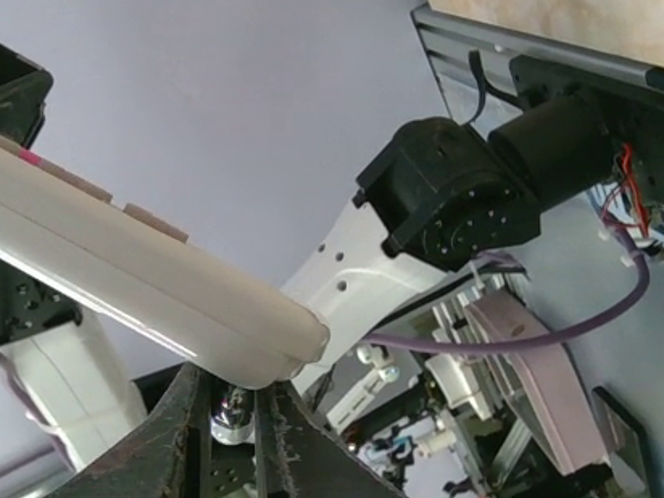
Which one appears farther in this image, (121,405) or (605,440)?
(605,440)

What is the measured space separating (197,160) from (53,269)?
62.9 cm

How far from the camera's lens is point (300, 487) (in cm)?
7.9

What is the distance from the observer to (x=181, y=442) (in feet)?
0.306

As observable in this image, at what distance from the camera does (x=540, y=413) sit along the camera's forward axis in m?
0.829

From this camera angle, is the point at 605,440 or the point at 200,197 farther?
the point at 605,440

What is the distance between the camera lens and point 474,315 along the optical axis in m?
0.934

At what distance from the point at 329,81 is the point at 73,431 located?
17.86 inches

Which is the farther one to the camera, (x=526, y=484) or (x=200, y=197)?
(x=526, y=484)

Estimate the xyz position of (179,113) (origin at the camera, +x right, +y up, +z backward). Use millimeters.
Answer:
(-156, 137, -700)

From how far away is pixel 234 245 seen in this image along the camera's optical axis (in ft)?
2.530

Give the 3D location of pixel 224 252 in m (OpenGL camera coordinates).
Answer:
(-0.121, -0.004, -0.772)

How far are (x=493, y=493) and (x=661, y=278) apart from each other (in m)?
2.931

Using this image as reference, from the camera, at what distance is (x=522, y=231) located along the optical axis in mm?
443

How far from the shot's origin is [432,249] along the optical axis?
43.0 centimetres

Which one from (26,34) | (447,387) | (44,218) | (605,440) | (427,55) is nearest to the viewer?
(44,218)

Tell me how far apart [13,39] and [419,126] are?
0.418m

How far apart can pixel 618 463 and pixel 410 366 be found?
0.718m

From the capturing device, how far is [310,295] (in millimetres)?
463

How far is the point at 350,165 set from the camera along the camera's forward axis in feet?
2.521

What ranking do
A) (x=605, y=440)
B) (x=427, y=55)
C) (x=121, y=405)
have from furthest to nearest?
(x=605, y=440), (x=427, y=55), (x=121, y=405)

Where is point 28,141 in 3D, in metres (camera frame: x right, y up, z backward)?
(-0.087, 0.031, -0.192)

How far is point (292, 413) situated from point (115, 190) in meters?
0.652
